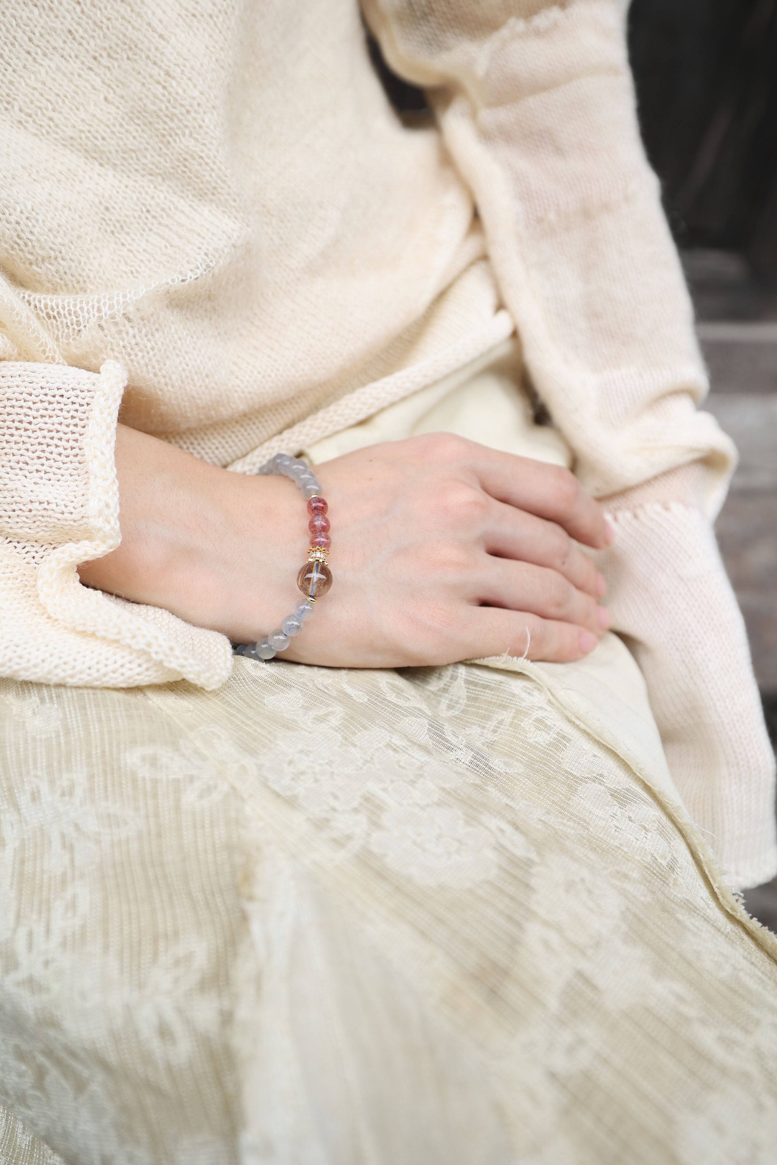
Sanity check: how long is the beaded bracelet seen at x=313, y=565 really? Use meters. Approximately 0.062 m.
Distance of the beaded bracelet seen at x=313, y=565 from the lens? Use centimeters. Approximately 31.0 cm.
